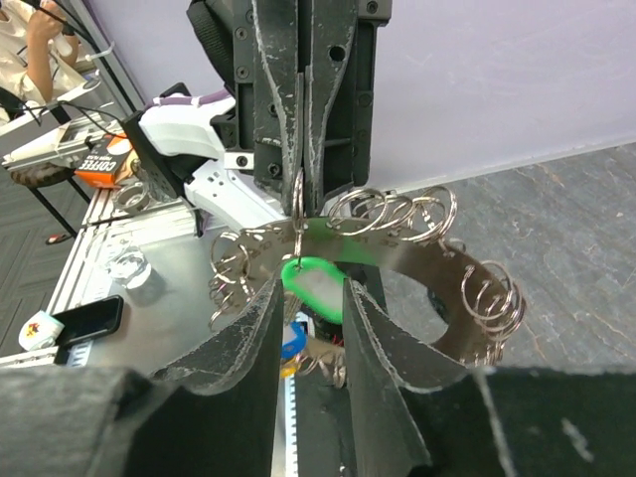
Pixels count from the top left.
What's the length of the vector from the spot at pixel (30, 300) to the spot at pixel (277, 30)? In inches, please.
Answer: Approx. 91.9 inches.
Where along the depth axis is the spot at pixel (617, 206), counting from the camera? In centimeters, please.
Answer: Approx. 65.6 centimeters.
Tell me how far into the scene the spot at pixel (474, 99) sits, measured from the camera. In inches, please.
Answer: Approx. 28.5 inches.
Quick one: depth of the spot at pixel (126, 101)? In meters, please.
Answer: Approx. 0.666 meters.
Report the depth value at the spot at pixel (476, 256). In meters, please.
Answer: Approx. 0.657 meters.
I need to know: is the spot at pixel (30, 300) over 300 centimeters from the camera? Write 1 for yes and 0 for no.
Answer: 0
